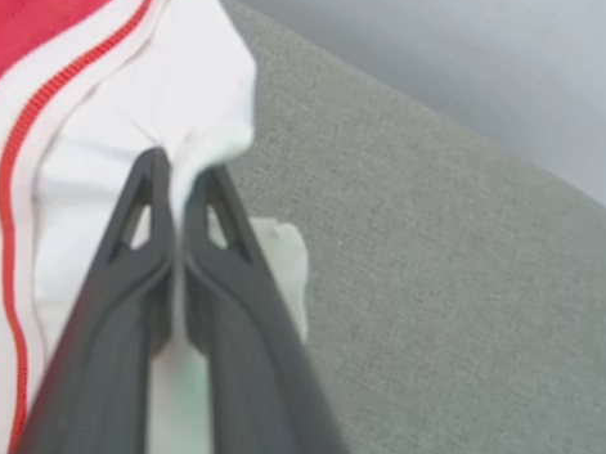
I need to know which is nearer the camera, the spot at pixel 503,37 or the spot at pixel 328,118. The spot at pixel 328,118.
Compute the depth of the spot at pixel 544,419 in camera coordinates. About 34.9 centimetres.
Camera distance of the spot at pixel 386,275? About 32.6 centimetres.
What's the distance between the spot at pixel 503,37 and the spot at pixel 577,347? About 24.1 centimetres.
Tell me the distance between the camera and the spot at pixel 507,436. About 33.7 centimetres.
